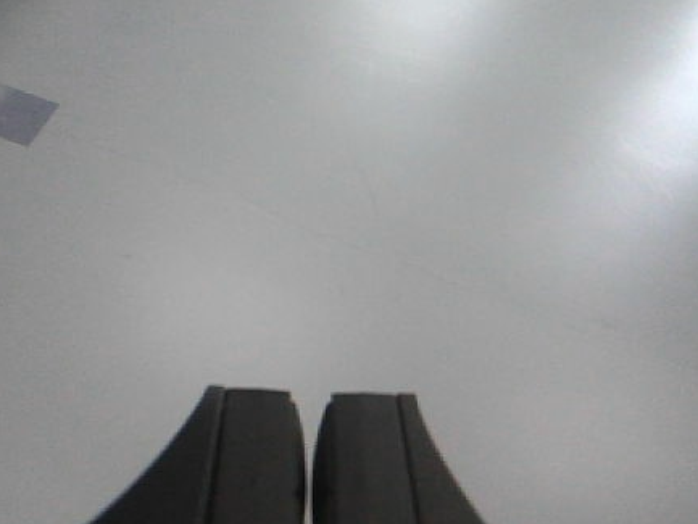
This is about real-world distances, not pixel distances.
- the point at x=640, y=44 distance from the point at x=397, y=23: 75 cm
- the point at x=640, y=44 camera depth: 235 cm
- depth to the point at x=605, y=287: 164 cm
- camera depth of the point at x=494, y=158: 181 cm
